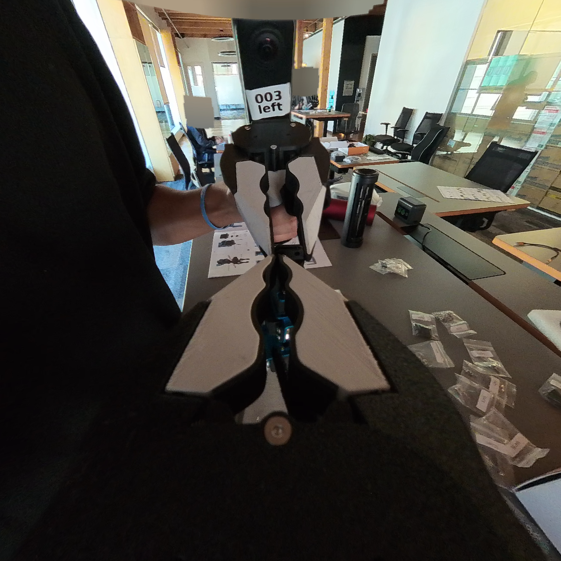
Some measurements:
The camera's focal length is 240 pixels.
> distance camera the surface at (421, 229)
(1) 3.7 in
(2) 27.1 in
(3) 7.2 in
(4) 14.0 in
(2) 27.1 in
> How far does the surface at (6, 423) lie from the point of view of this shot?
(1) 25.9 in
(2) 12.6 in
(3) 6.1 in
(3) 6.1 in
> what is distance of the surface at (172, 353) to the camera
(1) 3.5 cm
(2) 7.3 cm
(2) 7.3 cm
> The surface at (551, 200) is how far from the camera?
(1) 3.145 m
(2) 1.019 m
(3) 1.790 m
(1) 3.145 m
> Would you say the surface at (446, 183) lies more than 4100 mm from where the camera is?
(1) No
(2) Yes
(1) No
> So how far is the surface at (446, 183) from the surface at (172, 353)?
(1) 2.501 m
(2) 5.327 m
(1) 2.501 m
